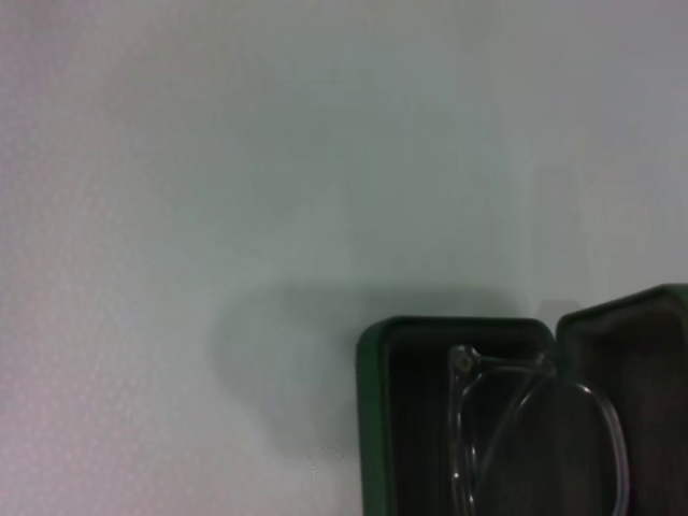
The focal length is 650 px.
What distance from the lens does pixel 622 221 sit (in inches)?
11.03

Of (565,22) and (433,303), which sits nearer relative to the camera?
(433,303)

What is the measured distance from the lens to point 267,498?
190mm

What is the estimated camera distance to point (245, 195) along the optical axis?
210mm

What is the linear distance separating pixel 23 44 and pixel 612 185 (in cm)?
22.9

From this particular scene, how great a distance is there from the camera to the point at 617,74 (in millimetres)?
301

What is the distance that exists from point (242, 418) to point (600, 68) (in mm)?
223

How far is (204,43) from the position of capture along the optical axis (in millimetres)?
217

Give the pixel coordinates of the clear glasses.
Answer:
[528, 430]

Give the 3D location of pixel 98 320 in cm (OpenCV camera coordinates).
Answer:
(-7.0, 1.7, 18.2)

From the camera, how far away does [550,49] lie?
28.7cm

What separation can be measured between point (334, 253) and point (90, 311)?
0.257 feet

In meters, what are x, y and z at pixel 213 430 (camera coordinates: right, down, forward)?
(-0.040, 0.049, 0.188)

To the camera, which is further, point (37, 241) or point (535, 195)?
point (535, 195)

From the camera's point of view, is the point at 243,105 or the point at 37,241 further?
the point at 243,105

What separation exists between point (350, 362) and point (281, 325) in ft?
0.087

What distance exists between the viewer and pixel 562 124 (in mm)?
279

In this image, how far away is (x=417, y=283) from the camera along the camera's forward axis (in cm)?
23.0
